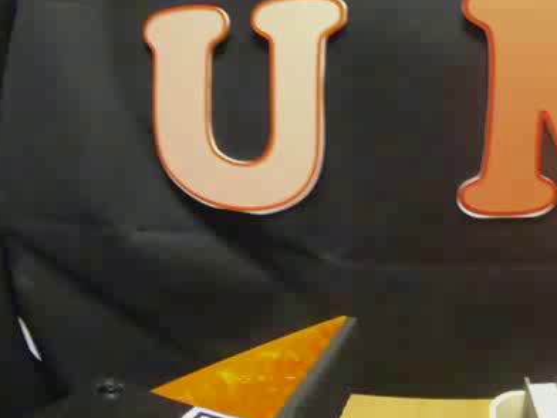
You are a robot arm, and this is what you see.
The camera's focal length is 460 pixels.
Operator: Which would the camera see as farther away: the point at (456, 327) or the point at (534, 39)? Reply in plain English.
Robot: When the point at (456, 327) and the point at (534, 39) are compared by camera distance, the farther is the point at (456, 327).
Operator: Find the distance between the point at (495, 354) and the camera. Roughly is fine. Reply in plain English.
Robot: The point at (495, 354) is at a depth of 58 centimetres.
Operator: What's the depth of the point at (367, 218) in this frame? Roughly is fine. Reply in plain English.
Robot: The point at (367, 218) lies at roughly 57 centimetres from the camera.
Operator: Find the depth of the point at (385, 174). Roughly is fine. Reply in plain English.
Robot: As far as I can tell, the point at (385, 174) is 54 centimetres from the camera.
Operator: camera to the point at (537, 219) distance pls
Roughly is fine. Reply in plain English.
Robot: Looking through the camera, the point at (537, 219) is about 49 centimetres away.
